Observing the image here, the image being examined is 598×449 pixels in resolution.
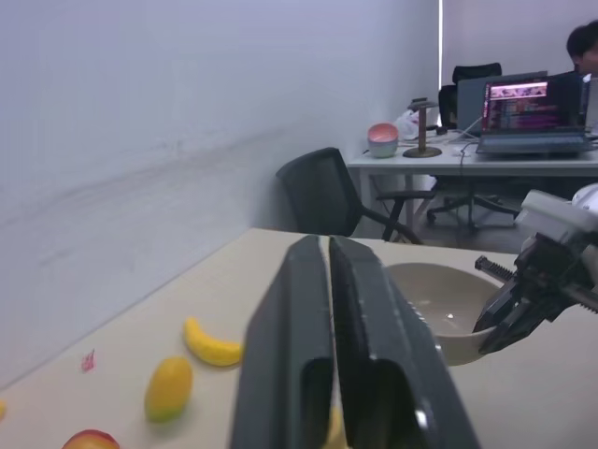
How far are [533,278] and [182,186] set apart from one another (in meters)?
0.690

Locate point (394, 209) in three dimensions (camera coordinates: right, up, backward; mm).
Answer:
(359, 60, -1372)

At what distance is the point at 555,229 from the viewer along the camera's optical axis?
28.4 centimetres

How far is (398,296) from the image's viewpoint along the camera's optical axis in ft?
0.231

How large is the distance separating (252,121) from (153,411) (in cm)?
74.3

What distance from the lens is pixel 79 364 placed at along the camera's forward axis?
1.897 feet

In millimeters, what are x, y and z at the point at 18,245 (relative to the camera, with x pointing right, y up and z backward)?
(-427, -31, -556)

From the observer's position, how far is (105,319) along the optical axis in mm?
676

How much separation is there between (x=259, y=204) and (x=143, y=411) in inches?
25.37

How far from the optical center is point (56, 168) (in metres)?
0.592

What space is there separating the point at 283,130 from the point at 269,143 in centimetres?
7.9

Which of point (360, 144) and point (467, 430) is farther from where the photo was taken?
point (360, 144)

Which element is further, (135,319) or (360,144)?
(360,144)

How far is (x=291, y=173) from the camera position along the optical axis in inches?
43.83

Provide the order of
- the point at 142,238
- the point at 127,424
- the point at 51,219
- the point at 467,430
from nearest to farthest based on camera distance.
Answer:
the point at 467,430
the point at 127,424
the point at 51,219
the point at 142,238

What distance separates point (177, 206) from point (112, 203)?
149 mm

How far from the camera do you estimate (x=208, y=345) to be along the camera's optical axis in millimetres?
529

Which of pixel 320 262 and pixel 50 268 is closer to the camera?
pixel 320 262

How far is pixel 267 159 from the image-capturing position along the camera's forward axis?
103.7cm

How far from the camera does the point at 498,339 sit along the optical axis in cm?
30.3

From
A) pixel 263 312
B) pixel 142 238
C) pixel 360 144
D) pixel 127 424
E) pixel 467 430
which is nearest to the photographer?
pixel 467 430

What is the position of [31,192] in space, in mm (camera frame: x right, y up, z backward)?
(-413, 51, -564)

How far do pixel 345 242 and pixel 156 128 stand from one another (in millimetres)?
748
